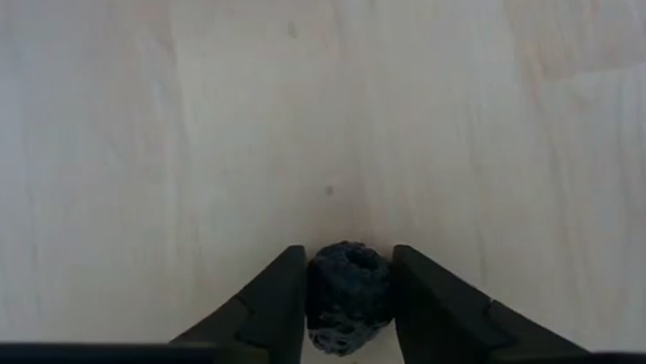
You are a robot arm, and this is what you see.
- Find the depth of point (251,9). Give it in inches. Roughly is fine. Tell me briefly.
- The z-distance from the camera to point (251,9) is 5 inches.
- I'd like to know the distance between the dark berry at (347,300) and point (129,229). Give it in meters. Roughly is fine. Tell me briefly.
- The real-world distance between the dark berry at (347,300) and point (129,229) is approximately 0.06 meters.
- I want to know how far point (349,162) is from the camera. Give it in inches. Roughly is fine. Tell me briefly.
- The range from the camera to point (349,162) is 5 inches.
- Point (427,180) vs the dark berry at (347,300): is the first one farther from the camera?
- Yes
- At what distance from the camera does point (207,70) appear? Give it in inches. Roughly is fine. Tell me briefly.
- The distance from the camera to point (207,70) is 5 inches.
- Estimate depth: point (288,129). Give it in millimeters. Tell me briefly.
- The z-distance from the camera to point (288,129) is 116 millimeters.
